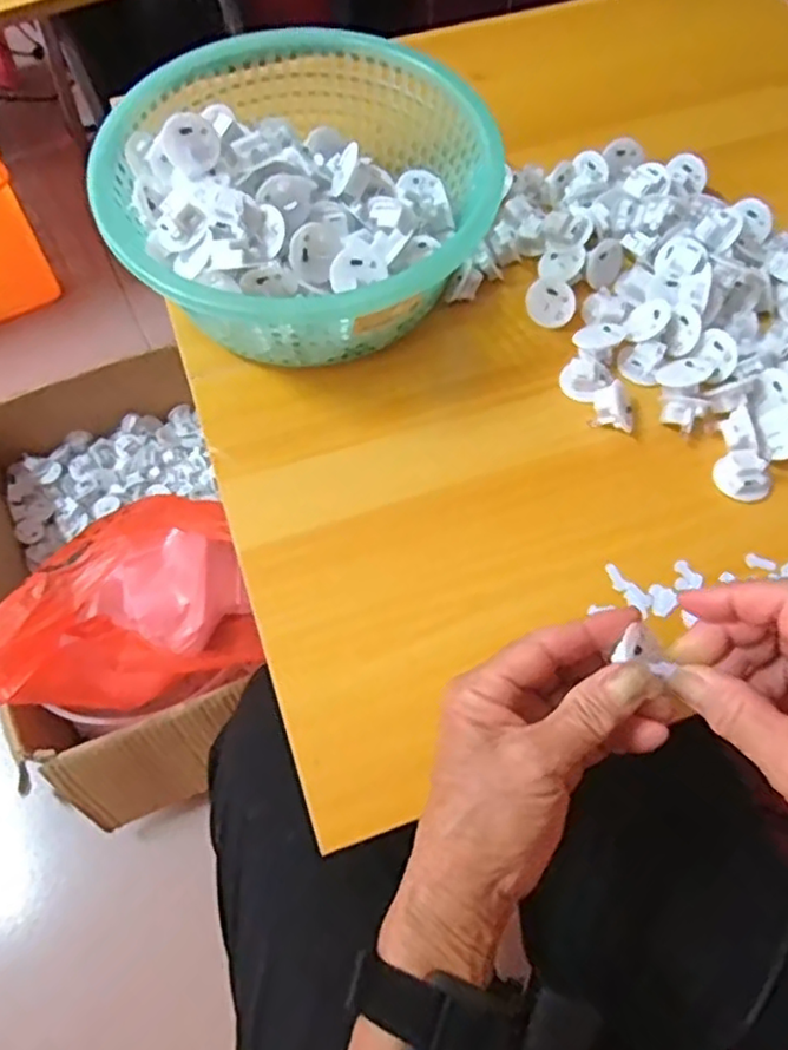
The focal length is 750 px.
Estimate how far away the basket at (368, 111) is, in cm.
47.9
